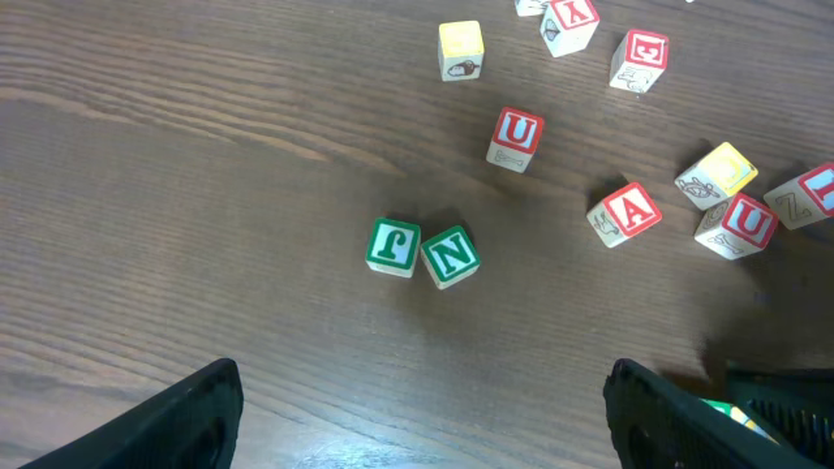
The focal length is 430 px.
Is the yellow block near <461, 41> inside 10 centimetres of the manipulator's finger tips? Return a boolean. false
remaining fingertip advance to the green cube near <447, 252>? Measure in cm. 16.6 centimetres
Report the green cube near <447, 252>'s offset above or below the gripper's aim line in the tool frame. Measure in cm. down 5.5 centimetres
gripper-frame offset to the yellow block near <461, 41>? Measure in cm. right 3.1 centimetres, then up 6.4 centimetres, then forward 27.1 centimetres
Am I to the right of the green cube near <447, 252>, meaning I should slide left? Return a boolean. false
